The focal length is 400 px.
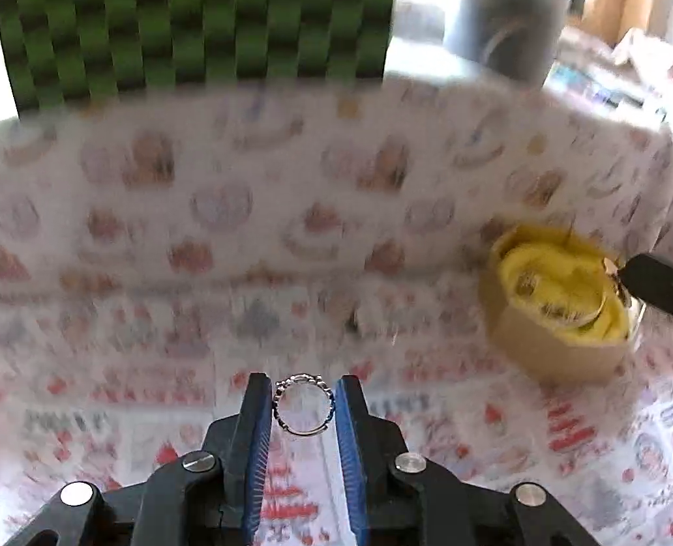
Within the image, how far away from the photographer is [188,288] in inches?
10.33

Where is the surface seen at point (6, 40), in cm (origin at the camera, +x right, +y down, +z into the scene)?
(-13.9, -10.4, 10.7)

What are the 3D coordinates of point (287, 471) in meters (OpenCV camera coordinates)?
(-0.023, 0.099, 0.182)

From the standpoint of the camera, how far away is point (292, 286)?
0.907 ft

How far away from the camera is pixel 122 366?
20.9 centimetres

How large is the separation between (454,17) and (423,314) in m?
0.210

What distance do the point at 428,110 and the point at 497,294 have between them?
0.127 m

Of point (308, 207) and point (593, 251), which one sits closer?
point (308, 207)

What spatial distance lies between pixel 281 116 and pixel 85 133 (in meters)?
0.106

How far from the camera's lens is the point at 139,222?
0.725ft

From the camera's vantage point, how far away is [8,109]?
6.35 inches

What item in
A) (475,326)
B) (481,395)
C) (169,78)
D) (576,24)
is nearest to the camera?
(169,78)

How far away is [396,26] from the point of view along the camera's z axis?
0.269 metres

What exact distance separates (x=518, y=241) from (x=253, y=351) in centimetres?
21.6

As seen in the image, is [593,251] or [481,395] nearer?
[481,395]

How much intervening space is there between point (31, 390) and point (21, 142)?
149mm

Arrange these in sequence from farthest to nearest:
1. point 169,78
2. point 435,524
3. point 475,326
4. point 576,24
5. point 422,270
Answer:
point 576,24 > point 422,270 > point 475,326 > point 169,78 > point 435,524

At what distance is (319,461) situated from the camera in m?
0.188

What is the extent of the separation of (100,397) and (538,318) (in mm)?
265

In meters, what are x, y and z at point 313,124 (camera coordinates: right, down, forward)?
(-0.011, -0.080, 0.206)

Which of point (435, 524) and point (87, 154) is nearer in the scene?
point (435, 524)

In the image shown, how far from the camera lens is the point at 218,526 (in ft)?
0.203

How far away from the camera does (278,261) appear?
0.892 ft
